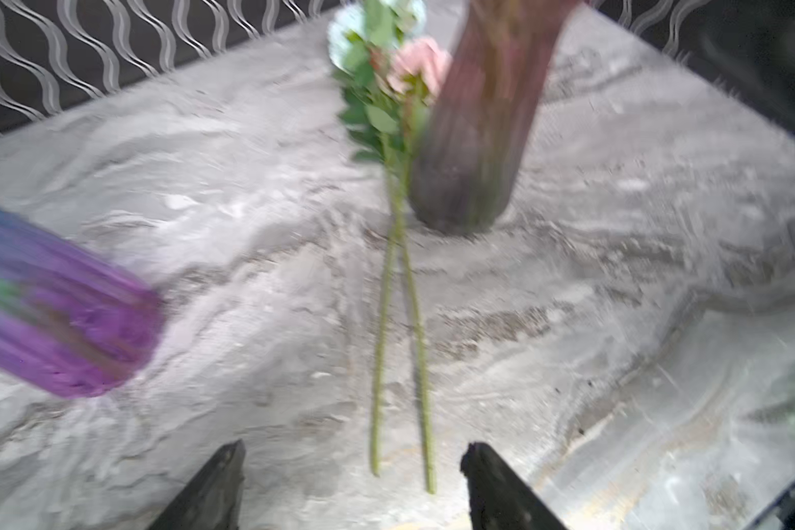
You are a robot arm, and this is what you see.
what's the side-to-side gap from the fingers to the pink flower
(Unit: centimetres) 8.4 cm to the right
Is the brown vase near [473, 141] less than 60 cm from where the fingers end? yes
Operator here: in the gripper camera, should I jog up or down to aim at the pink flower? up
Is the pink flower beyond where the jaws end up after a 20 cm advance along their pointing direction? yes
